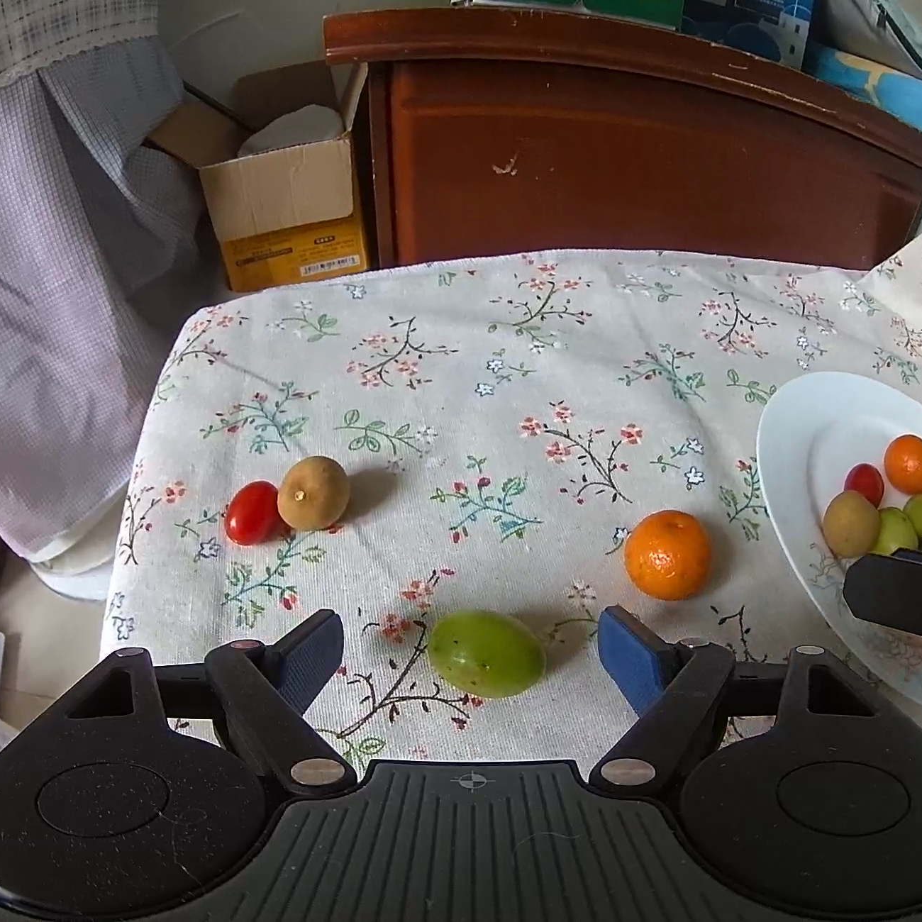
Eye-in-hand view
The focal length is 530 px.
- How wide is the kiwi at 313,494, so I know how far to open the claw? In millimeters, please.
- About 27 millimeters.
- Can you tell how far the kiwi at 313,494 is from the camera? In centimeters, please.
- About 18.5 centimeters.
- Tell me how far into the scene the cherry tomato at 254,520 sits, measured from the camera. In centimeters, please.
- About 18.6 centimeters.
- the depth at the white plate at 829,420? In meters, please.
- About 0.237 meters.
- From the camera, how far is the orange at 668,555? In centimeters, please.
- About 16.9 centimeters.
